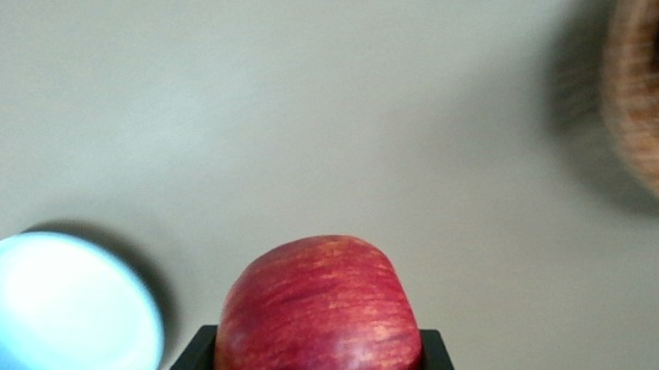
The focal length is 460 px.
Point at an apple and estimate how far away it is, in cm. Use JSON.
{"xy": [319, 345], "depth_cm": 12.0}
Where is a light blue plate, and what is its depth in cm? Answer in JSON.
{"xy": [62, 319], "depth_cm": 46.6}
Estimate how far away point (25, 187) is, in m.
0.43
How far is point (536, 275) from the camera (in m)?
0.43
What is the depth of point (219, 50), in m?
0.38
